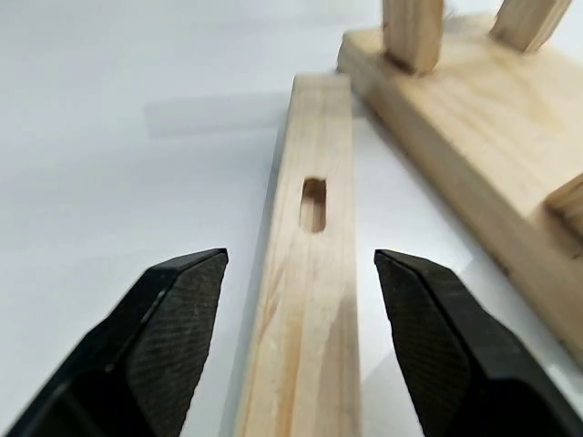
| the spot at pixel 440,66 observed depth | 7.7 inches |
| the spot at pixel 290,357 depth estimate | 3.5 inches |
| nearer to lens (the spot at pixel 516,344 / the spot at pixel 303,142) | the spot at pixel 516,344 |
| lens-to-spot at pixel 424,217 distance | 5.9 inches |
